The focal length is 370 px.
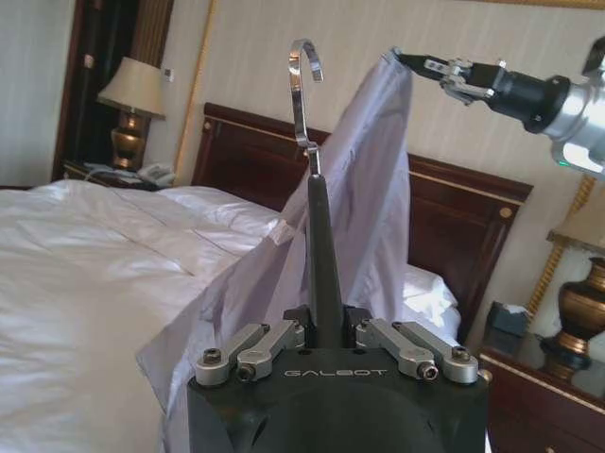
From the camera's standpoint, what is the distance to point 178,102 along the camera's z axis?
104.13 inches

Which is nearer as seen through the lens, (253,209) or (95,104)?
(253,209)

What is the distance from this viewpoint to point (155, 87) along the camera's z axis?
8.079ft

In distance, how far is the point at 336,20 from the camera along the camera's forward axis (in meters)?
2.070

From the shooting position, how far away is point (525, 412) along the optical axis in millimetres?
1252

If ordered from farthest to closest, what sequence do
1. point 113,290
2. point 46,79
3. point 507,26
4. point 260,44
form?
1. point 46,79
2. point 260,44
3. point 507,26
4. point 113,290

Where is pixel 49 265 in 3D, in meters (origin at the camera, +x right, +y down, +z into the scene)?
(-0.675, 0.091, 0.972)

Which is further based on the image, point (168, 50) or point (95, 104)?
point (95, 104)

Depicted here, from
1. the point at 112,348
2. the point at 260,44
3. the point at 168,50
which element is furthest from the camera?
the point at 168,50

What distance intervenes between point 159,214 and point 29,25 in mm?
2631

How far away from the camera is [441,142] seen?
6.081ft

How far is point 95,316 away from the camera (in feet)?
2.636

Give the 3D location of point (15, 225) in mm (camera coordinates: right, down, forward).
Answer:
(-910, -19, 1155)

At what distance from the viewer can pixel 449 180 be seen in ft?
5.864

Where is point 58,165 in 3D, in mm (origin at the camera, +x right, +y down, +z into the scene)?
(-2274, -604, 3387)

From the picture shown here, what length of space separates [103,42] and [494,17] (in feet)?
10.533

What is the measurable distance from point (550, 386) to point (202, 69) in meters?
2.572

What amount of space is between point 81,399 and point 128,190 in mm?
1357

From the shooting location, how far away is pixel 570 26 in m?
1.590

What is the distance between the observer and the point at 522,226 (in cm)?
170.8

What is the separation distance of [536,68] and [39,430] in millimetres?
2071

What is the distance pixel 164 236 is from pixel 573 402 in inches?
57.49

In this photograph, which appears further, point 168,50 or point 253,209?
point 168,50
